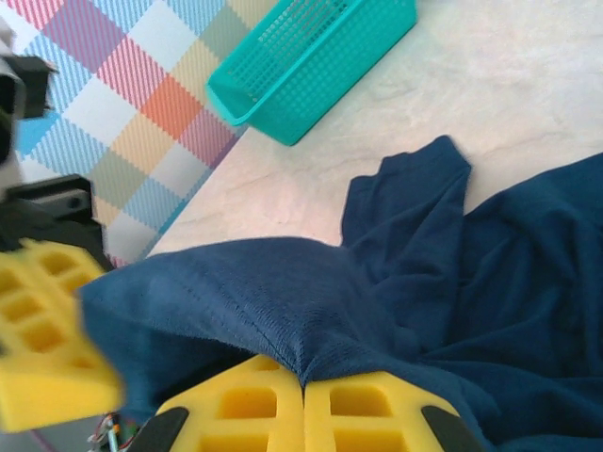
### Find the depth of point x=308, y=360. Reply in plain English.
Approximately 7.4 centimeters.

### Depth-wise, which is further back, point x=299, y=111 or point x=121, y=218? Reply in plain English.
Point x=121, y=218.

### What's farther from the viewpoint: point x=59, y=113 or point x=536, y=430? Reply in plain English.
Point x=59, y=113 is farther.

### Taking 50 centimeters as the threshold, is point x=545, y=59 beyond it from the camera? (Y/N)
N.

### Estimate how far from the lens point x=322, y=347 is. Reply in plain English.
Its depth is about 7.9 centimeters.

